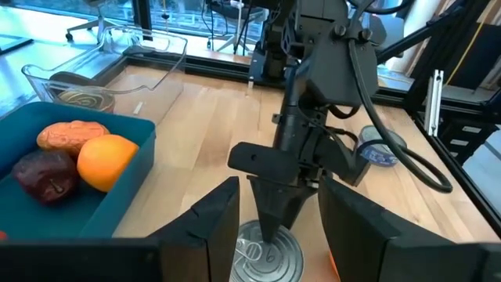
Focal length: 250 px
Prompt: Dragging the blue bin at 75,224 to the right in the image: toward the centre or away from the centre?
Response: toward the centre

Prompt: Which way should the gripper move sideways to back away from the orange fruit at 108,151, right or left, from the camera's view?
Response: right

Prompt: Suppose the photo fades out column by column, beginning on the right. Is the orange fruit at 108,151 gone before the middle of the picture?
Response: no

